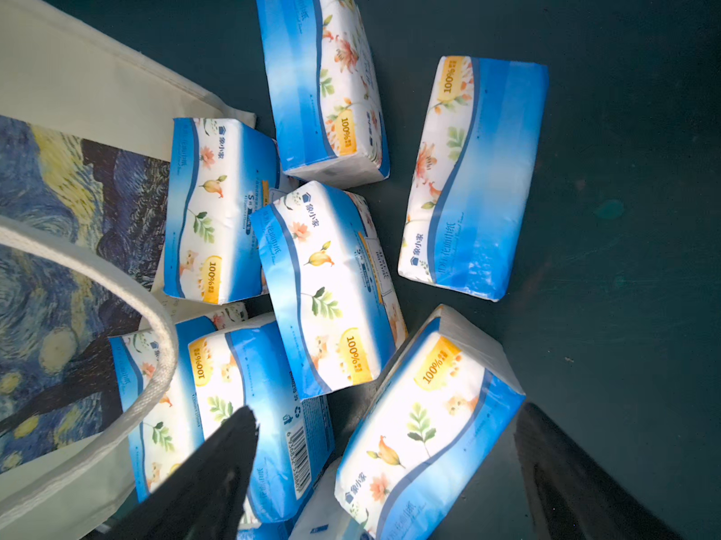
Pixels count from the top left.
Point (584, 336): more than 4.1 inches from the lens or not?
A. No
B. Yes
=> B.
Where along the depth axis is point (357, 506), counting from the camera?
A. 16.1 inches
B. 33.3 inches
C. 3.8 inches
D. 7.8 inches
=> D.
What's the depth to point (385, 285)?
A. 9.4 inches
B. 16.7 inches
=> A.
